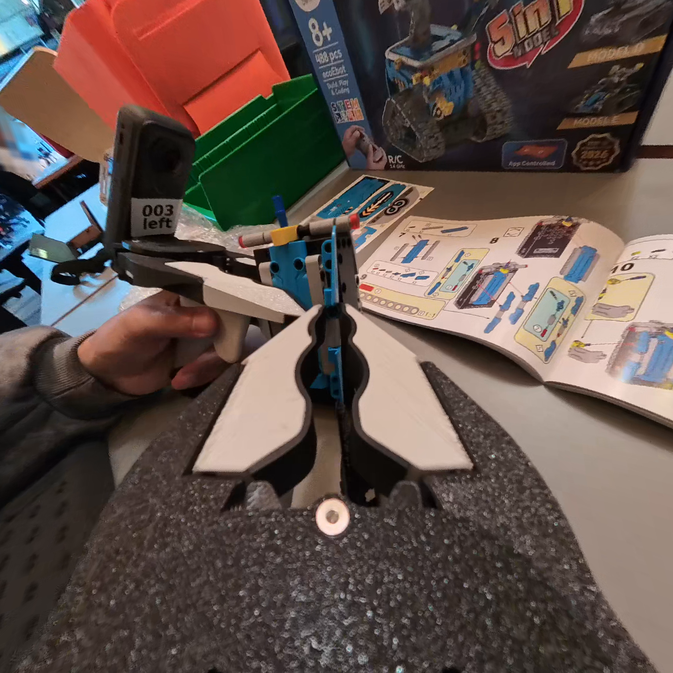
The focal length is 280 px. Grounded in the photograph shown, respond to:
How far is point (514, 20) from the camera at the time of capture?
0.679 ft

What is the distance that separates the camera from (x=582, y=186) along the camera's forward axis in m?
0.248

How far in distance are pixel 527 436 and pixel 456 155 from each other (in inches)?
11.98

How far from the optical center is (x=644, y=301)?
0.162m

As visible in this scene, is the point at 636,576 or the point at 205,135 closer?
the point at 636,576

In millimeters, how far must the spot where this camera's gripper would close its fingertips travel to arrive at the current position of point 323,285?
15

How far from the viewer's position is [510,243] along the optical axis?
21.8cm

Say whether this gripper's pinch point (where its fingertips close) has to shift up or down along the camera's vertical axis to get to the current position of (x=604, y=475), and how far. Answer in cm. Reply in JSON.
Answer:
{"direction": "down", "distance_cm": 8.2}

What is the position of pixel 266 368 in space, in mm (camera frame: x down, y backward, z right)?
(11, -93, -23)

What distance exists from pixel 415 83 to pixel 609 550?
0.382 metres

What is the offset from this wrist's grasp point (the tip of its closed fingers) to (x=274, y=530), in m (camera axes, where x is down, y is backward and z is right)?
(0.049, 0.103, -0.010)

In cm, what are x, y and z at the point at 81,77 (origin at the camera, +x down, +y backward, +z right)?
(-47.8, -52.1, -47.0)

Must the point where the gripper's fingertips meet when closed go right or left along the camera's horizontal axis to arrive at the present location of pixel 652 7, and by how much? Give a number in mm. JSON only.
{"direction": "right", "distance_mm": 190}

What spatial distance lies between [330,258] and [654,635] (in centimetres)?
19.7

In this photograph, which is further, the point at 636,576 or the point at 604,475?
the point at 604,475

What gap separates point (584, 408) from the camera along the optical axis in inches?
6.06

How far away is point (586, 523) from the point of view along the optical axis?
0.128 metres

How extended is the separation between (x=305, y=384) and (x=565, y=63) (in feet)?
0.996

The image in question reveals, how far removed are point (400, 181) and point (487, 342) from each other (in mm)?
279

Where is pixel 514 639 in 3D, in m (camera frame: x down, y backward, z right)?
(0.041, -0.038, 0.024)

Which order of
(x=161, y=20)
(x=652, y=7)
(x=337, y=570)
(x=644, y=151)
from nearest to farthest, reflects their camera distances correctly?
(x=337, y=570), (x=652, y=7), (x=644, y=151), (x=161, y=20)

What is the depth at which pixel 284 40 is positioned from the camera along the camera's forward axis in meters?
0.812

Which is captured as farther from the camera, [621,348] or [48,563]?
[48,563]

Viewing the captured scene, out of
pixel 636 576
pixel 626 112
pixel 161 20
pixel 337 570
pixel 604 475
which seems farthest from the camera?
pixel 161 20

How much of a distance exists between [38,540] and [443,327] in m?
0.329

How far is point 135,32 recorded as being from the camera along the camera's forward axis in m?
0.394

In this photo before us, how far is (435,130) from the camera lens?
30.7cm
